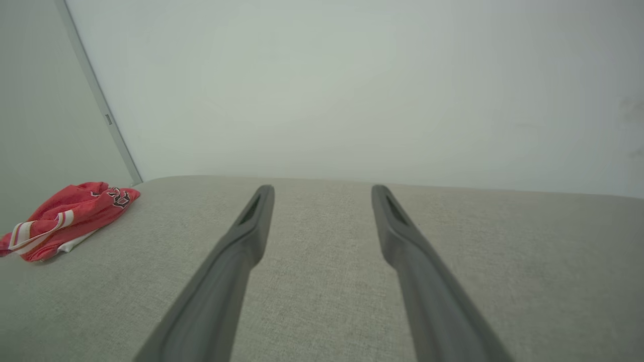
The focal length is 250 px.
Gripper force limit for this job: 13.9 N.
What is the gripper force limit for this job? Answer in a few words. 13.9 N
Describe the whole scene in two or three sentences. A crumpled red cloth item with white stripes and some dark markings lies at the left on a plain grey surface. Pale, bare walls stand behind it. Two dark gripper fingers reach in from the bottom of the view.
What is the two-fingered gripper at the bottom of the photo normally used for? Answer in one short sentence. It is used to grasp and hold objects.
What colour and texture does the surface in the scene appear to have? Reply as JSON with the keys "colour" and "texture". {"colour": "grey", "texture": "finely speckled"}
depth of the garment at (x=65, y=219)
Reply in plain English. The depth is 36.5 centimetres.
